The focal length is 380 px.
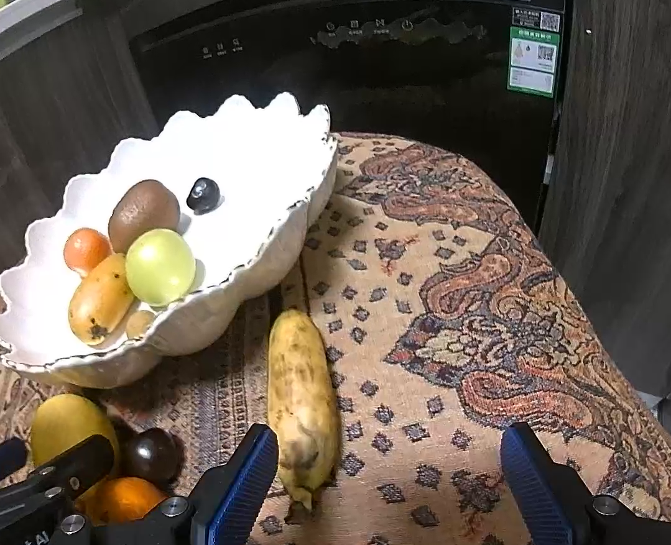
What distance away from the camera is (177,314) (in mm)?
146

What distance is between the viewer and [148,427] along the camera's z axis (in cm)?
18.7

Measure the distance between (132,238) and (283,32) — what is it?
0.946 ft

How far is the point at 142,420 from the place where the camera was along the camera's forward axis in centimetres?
19.1

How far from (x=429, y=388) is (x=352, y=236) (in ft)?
0.40

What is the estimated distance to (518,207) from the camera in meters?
0.40

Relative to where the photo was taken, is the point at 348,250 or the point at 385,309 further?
the point at 348,250

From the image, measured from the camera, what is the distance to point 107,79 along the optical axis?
50.4cm

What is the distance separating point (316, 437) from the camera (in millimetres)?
142

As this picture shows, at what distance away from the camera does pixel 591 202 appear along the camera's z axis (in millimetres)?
344

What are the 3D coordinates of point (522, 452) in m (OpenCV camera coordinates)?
(0.050, 0.048, 0.086)

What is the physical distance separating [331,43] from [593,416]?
411 mm

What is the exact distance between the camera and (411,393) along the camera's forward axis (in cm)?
17.0

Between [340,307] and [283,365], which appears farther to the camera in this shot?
[340,307]

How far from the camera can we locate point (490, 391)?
160 millimetres

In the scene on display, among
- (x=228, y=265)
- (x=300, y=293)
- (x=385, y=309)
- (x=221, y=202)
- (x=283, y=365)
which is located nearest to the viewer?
(x=283, y=365)

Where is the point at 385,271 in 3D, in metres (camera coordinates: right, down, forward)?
(0.030, 0.000, 0.230)

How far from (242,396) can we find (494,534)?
0.455 feet

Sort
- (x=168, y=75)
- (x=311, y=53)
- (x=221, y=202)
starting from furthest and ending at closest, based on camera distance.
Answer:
(x=168, y=75)
(x=311, y=53)
(x=221, y=202)

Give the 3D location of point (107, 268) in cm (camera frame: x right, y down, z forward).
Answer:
(-15.9, -0.8, 23.4)

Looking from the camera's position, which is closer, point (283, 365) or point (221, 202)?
point (283, 365)

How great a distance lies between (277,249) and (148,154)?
0.830 feet

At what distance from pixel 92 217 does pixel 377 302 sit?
28.5 cm
